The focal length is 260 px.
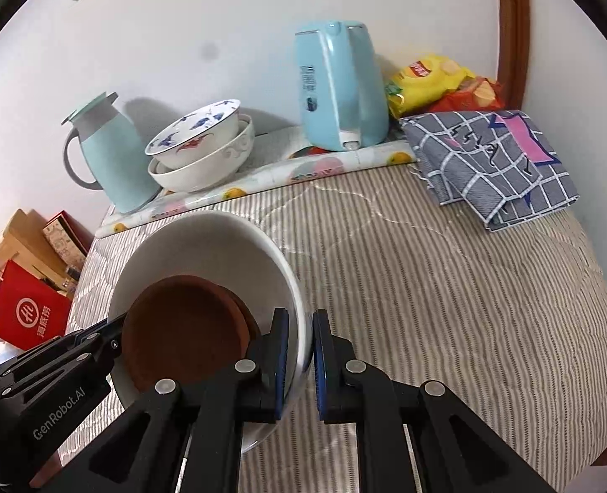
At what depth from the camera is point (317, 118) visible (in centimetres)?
35.0

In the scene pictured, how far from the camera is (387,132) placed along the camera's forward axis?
37.8cm

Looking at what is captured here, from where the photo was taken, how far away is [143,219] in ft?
1.272

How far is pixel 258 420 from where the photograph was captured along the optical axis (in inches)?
2.47

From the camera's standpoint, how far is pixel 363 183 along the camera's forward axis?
1.128ft

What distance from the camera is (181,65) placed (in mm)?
353

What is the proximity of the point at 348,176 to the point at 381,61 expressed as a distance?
0.274 meters

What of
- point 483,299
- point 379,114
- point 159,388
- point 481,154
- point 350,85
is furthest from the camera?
point 379,114

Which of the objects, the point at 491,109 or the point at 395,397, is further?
the point at 491,109

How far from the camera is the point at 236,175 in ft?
1.295

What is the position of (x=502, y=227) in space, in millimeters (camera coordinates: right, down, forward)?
(253, -25, 254)

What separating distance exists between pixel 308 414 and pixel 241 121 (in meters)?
0.437

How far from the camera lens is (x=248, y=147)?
1.213 feet

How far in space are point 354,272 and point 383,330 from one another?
0.231 feet

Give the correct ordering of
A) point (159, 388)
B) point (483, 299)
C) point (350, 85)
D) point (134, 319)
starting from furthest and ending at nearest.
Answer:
point (350, 85) > point (483, 299) > point (134, 319) > point (159, 388)

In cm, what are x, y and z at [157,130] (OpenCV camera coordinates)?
(-31.1, -24.9, 44.6)

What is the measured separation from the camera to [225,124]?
0.332 m

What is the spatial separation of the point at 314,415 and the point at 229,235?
6.84 inches

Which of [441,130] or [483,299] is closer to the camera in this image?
[483,299]

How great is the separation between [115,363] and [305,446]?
16.9 centimetres

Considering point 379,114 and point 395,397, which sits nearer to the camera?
point 395,397

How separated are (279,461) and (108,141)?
516mm

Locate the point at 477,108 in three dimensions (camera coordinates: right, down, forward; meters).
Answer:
(0.277, -0.220, 0.296)
